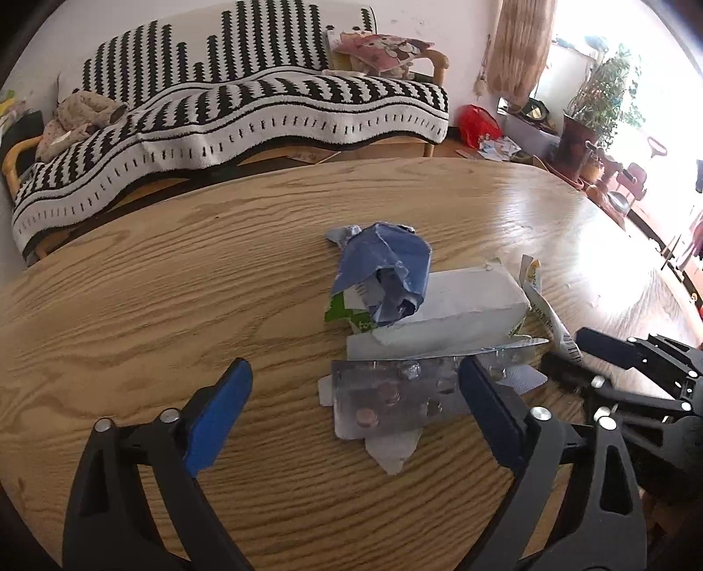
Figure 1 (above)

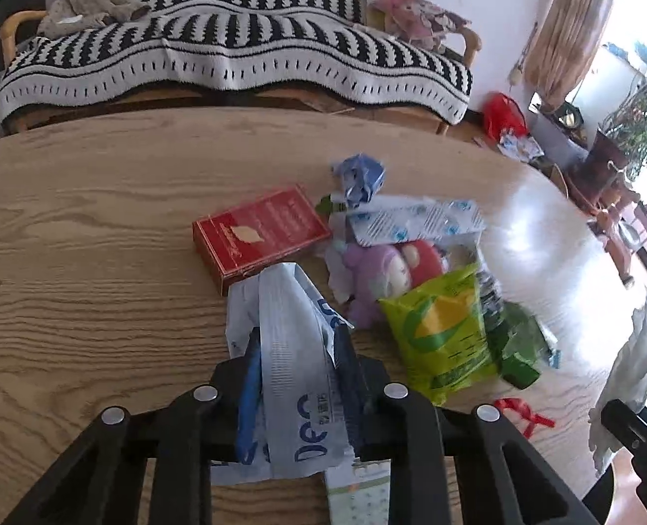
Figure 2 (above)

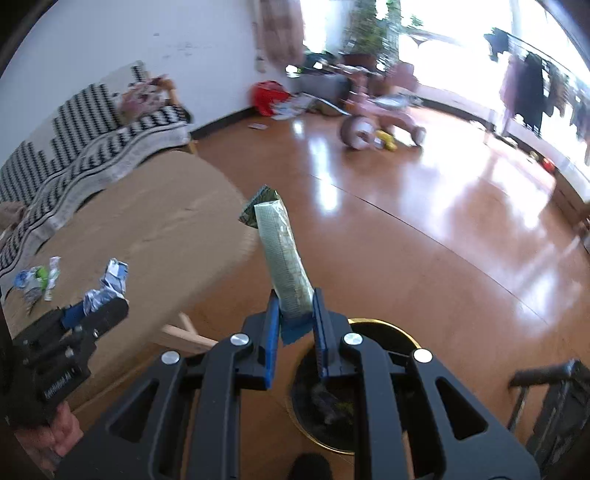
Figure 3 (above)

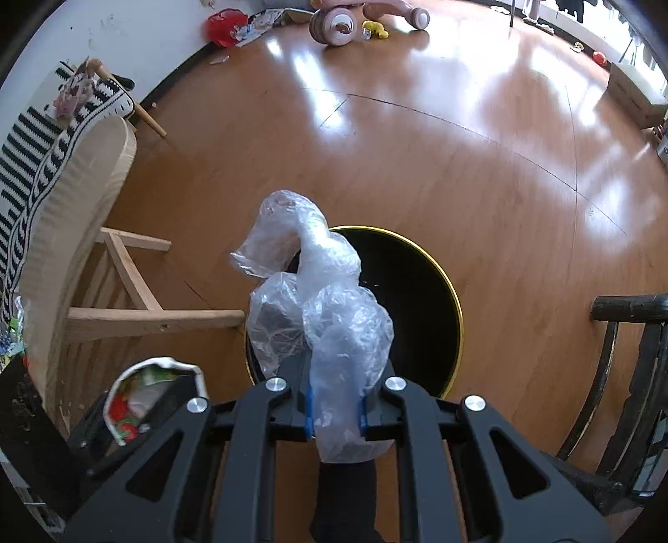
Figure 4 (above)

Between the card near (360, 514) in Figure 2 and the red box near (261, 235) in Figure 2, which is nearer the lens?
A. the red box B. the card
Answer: B
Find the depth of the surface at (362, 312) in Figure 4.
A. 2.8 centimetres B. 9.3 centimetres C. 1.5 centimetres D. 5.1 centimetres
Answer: B
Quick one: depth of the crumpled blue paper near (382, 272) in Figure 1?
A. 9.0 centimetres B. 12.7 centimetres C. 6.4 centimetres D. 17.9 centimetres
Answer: A
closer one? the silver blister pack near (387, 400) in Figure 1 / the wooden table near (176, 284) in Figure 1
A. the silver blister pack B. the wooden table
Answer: A
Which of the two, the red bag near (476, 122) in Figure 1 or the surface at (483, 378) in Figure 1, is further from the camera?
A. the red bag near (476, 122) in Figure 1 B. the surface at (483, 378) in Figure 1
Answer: A
